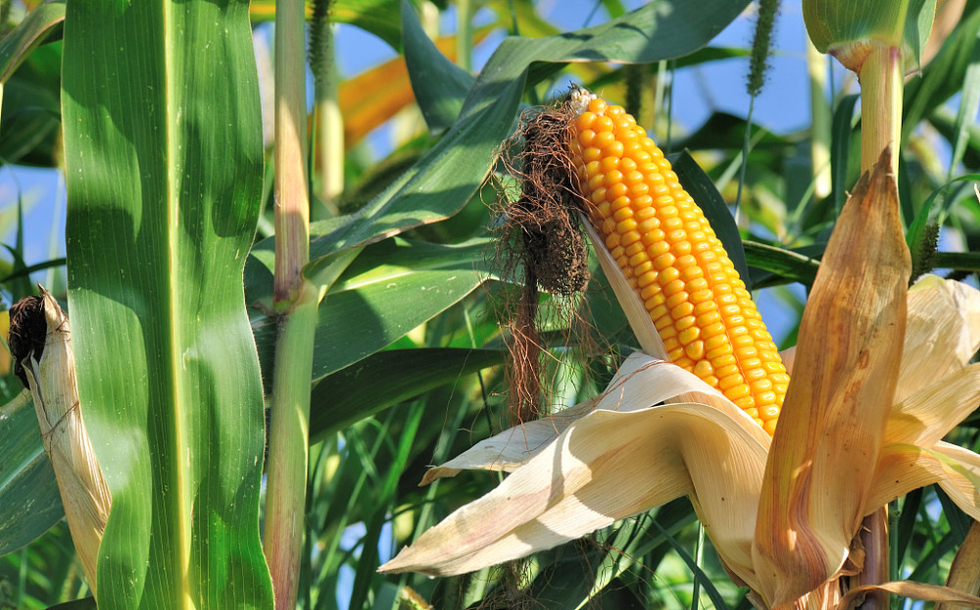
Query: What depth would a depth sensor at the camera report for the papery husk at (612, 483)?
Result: Close to 0.556 m.
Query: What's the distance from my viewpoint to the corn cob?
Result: 0.587 m or so.
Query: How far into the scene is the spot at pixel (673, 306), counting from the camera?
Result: It's about 0.587 m away.
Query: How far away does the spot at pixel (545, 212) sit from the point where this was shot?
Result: That's 0.612 m.
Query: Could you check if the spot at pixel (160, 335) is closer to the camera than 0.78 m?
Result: yes
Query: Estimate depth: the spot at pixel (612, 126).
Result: Depth: 0.608 m.
